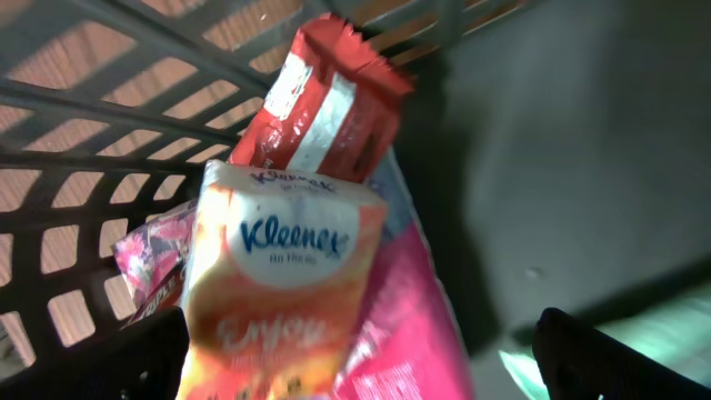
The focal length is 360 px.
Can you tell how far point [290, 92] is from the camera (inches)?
4.4in, roughly.

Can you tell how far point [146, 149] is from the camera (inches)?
5.6in, roughly.

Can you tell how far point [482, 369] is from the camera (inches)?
7.3in, roughly.

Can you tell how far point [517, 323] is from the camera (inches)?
7.1in, roughly.

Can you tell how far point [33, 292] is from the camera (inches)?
5.4in, roughly.

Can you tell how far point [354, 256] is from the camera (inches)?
4.2in, roughly.

